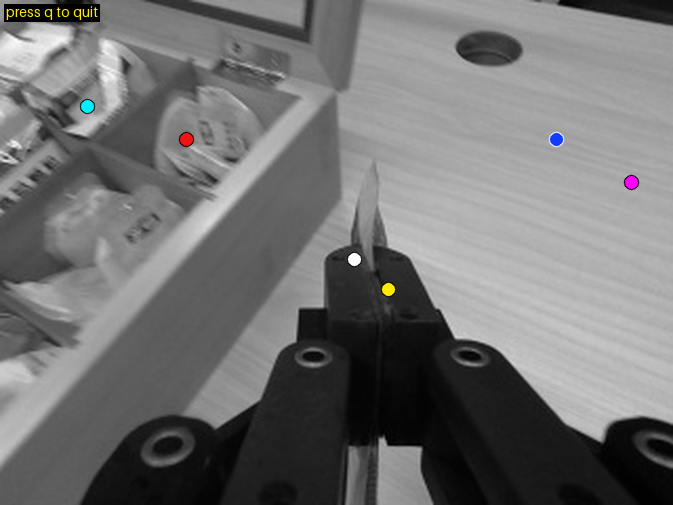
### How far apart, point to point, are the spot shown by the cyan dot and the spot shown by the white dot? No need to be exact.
17 cm

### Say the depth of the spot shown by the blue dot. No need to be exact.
29 cm

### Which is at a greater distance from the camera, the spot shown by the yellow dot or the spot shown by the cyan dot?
the spot shown by the cyan dot

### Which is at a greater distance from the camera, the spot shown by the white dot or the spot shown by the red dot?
the spot shown by the red dot

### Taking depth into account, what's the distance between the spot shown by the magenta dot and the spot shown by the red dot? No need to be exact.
25 cm

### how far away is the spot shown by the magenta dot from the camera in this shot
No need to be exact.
27 cm

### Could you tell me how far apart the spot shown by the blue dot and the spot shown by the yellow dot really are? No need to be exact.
25 cm

